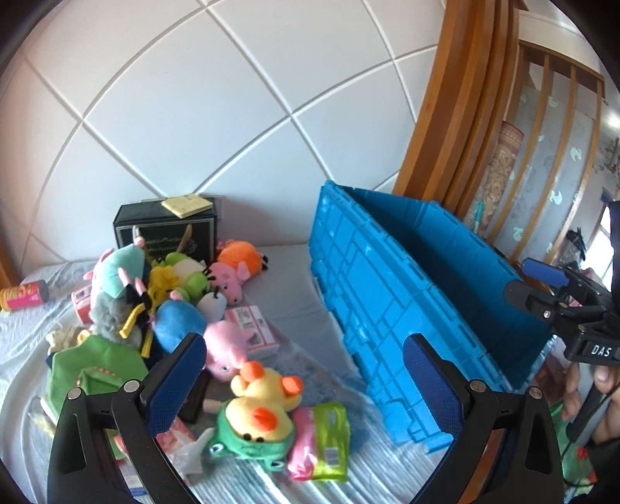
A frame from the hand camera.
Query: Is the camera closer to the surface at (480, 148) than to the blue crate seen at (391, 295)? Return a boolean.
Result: False
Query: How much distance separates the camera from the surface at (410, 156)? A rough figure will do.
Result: I'd say 29 in.
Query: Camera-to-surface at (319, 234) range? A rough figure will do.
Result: 23 in.
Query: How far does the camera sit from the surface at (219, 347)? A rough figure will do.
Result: The surface at (219, 347) sits about 15 in away.
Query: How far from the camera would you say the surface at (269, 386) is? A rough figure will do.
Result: It's roughly 14 in from the lens.
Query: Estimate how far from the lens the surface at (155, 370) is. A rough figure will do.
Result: 3 in.
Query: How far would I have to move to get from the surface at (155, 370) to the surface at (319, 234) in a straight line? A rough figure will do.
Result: I get 21 in.
